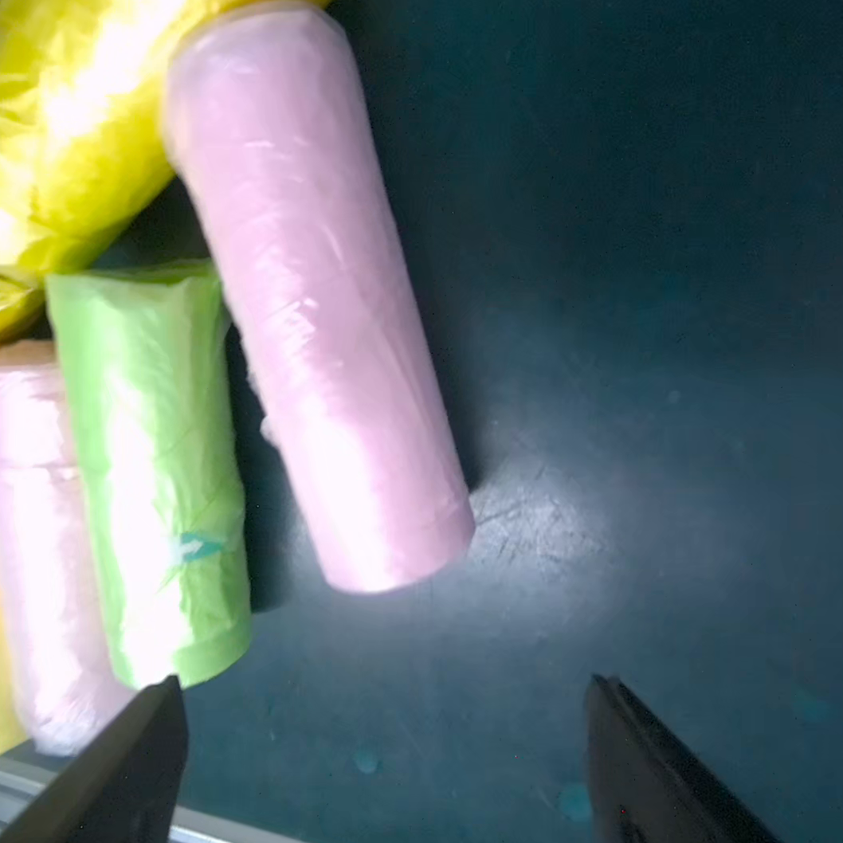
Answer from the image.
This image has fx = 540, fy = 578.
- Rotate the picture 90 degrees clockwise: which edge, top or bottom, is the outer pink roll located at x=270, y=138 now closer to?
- Top
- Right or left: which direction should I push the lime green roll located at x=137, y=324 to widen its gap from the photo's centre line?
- Left
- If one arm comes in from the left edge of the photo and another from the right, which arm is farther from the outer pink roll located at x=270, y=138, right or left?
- Right
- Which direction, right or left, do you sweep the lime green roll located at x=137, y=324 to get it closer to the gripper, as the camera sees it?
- Right
